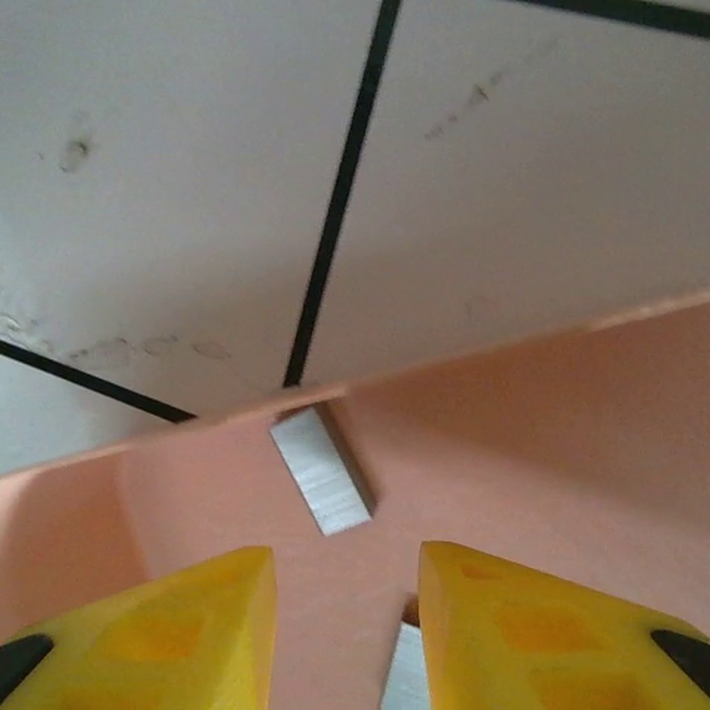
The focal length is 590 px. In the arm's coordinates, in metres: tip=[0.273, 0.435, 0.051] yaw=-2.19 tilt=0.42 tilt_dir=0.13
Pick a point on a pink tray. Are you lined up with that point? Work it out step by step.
Pink tray: at (599, 444)
Where the gripper would land: (390, 498)
Offset right in the image ≈ 0.041 m
Offset up in the image ≈ 0.015 m
Image right, in the arm's axes = (cos(yaw), sin(yaw)) = (cos(-2.19), sin(-2.19)) = (-0.580, -0.814)
Image up, in the arm's axes = (-sin(yaw), cos(yaw)) = (0.814, -0.580)
Move = offset right · image right + offset up · image up = 0.041 · (-0.580, -0.814) + 0.015 · (0.814, -0.580) = (-0.012, -0.042) m
Target = tip + move = (0.273, 0.435) + (-0.012, -0.042) = (0.261, 0.393) m
Distance to move = √((-0.012)² + (-0.042)²) = 0.044 m
Lined up (within 0.02 m)? 0.044 ≥ 0.02, so no
